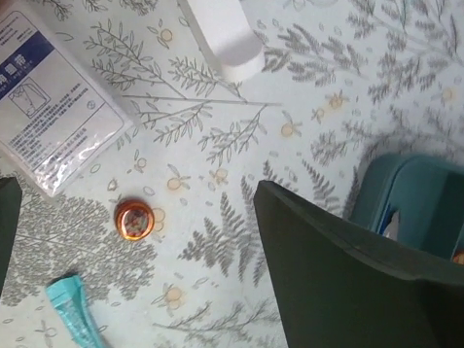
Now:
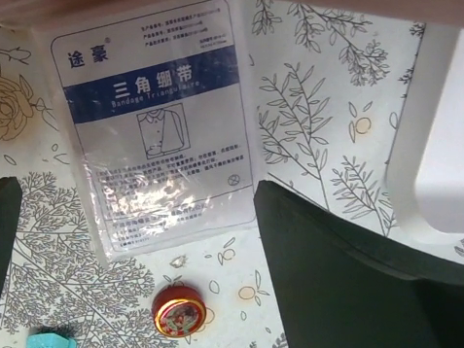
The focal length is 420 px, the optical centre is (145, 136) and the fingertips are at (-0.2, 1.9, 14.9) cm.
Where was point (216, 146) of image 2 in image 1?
[66, 90]
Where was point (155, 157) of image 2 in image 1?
[34, 115]
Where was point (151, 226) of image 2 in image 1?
[61, 159]
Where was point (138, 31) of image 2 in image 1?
out of view
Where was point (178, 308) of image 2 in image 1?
[128, 214]
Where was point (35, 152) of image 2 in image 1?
out of view
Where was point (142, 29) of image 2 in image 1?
out of view
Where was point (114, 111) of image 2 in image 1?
out of view
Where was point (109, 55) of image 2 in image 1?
out of view
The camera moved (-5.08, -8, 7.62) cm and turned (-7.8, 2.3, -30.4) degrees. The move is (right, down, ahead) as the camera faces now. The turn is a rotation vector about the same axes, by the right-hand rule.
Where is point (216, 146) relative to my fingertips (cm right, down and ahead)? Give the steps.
Same point in image 1: (66, 90)
Lens distortion: small
With the camera's turn undone = (66, 90) rotated by (7.8, -2.3, 30.4) degrees = (97, -7)
Parallax in y = -7 - 146 = -153 px
Pixels from centre = -7 - 136 = -143 px
Depth = (focal length × move down - pixels from centre × move ahead) / parallax = (420 × (-8) - (-143) × 7.62) / (-153) = (-3360 - (-1089.66)) / (-153) = -2270.34 / (-153) = 14.8 cm
Right of the camera = (x - centre x) × depth / focal length = (216 - 145) × 14.8 / 420 = 2.5 cm
Down from the camera = (y - centre y) × depth / focal length = (146 - 136) × 14.8 / 420 = 0.4 cm
Offset = (right, down, depth) - fingertips = (2.5, 0.4, 14.8) - (-0.2, 1.9, 14.9) = (2.7, -1.5, -0.1) cm
Between the fingers? maybe
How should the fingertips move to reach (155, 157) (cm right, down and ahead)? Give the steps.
Same point in image 1: (34, 115)
Lens distortion: small
With the camera's turn undone = (34, 115) rotated by (7.8, -2.3, 30.4) degrees = (56, -1)
Parallax in y = -1 - 157 = -158 px
Pixels from centre = -1 - 136 = -137 px
Depth = (focal length × move down - pixels from centre × move ahead) / parallax = (420 × (-8) - (-137) × 7.62) / (-158) = (-3360 - (-1043.94)) / (-158) = -2316.06 / (-158) = 14.7 cm
Right of the camera = (x - centre x) × depth / focal length = (155 - 145) × 14.7 / 420 = 0.3 cm
Down from the camera = (y - centre y) × depth / focal length = (157 - 136) × 14.7 / 420 = 0.7 cm
Offset = (right, down, depth) - fingertips = (0.3, 0.7, 14.7) - (-0.2, 1.9, 14.9) = (0.5, -1.2, -0.2) cm
Between the fingers? maybe
